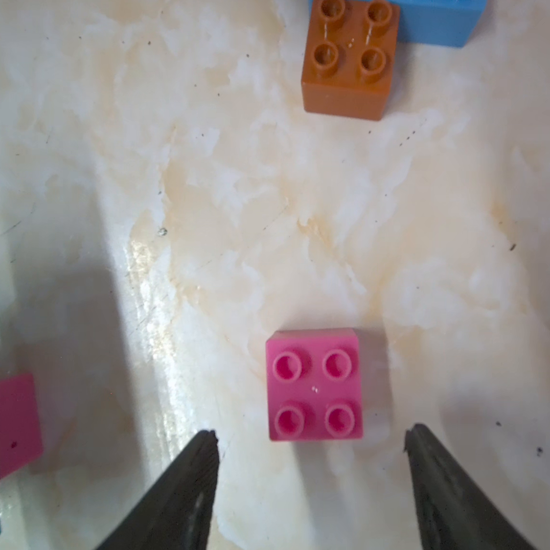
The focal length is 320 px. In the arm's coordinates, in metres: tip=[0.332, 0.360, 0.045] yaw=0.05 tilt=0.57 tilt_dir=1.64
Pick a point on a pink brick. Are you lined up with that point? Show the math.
Pink brick: pixel (314, 385)
Going straight down, the gripper lands at: (316, 432)
Offset right in the image ≈ 0.000 m
Offset up in the image ≈ 0.014 m
Image right, in the arm's axes = (cos(yaw), sin(yaw)) = (cos(0.05), sin(0.05)) = (0.999, 0.050)
Image up, in the arm's axes = (-sin(yaw), cos(yaw)) = (-0.050, 0.999)
Move = offset right × image right + offset up × image up = 0.000 × (0.999, 0.050) + 0.014 × (-0.050, 0.999) = (-0.001, 0.014) m
Goal = tip + move = (0.332, 0.360) + (-0.001, 0.014) = (0.331, 0.374) m
Length of the move = √((-0.001)² + 0.014²) = 0.014 m
Lined up (within 0.02 m)? 0.014 < 0.02, so yes
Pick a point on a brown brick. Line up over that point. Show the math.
Brown brick: pixel (351, 57)
Going straight down, the gripper lands at: (316, 432)
Offset right in the image ≈ 0.012 m
Offset up in the image ≈ 0.123 m
Image right, in the arm's axes = (cos(yaw), sin(yaw)) = (cos(0.05), sin(0.05)) = (0.999, 0.050)
Image up, in the arm's axes = (-sin(yaw), cos(yaw)) = (-0.050, 0.999)
Move = offset right × image right + offset up × image up = 0.012 × (0.999, 0.050) + 0.123 × (-0.050, 0.999) = (0.006, 0.123) m
Goal = tip + move = (0.332, 0.360) + (0.006, 0.123) = (0.338, 0.483) m
Length of the move = √(0.006² + 0.123²) = 0.123 m
Lined up before moving (within 0.02 m)? 0.123 ≥ 0.02, so no
